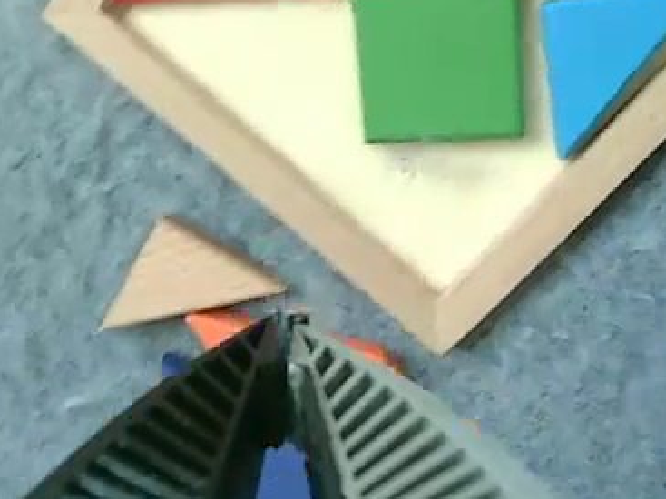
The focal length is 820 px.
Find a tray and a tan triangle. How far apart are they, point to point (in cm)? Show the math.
Tray: at (264, 80), depth ≈ 18.9 cm
Tan triangle: at (182, 280), depth ≈ 19.6 cm
Gap across the image ≈ 5.1 cm
Depth gap = 19.6 - 18.9 = 0.7 cm
Straight-line distance = sqrt(gap across the image^2 + depth gap^2) = sqrt(5.1^2 + 0.7^2) = 5.1 cm
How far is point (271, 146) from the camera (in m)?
0.191
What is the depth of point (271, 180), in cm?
18.8
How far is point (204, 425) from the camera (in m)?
0.104
